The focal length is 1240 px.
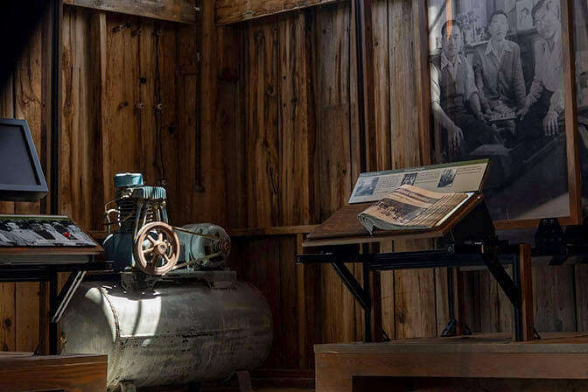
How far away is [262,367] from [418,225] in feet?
10.2

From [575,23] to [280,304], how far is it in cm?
301

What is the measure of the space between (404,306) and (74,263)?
2202 millimetres

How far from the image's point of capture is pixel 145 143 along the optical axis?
340 inches

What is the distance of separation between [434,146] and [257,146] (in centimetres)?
197

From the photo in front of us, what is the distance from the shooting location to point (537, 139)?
6.49 meters

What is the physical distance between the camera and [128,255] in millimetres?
7490

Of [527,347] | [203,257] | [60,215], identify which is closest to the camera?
[527,347]

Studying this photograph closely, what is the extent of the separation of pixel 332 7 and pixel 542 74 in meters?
2.07

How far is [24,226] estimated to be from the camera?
20.1 feet

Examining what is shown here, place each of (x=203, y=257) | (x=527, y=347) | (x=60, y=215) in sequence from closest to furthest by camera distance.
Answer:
1. (x=527, y=347)
2. (x=60, y=215)
3. (x=203, y=257)

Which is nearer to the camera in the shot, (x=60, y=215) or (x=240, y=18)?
(x=60, y=215)

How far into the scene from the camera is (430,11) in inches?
277

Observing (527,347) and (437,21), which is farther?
(437,21)

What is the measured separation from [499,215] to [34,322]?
3.12 metres

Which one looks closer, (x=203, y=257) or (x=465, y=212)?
(x=465, y=212)

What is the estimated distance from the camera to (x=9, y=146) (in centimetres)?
630

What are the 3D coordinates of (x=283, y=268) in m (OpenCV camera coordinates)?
(-0.06, 0.48, 8.37)

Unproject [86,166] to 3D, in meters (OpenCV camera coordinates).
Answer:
(-1.35, -0.20, 8.32)

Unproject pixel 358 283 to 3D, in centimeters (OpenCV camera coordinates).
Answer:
(35, 48, 681)

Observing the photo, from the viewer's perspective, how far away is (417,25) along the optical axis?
7.47m

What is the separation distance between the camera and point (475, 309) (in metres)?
7.17

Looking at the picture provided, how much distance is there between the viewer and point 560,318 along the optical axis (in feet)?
22.3
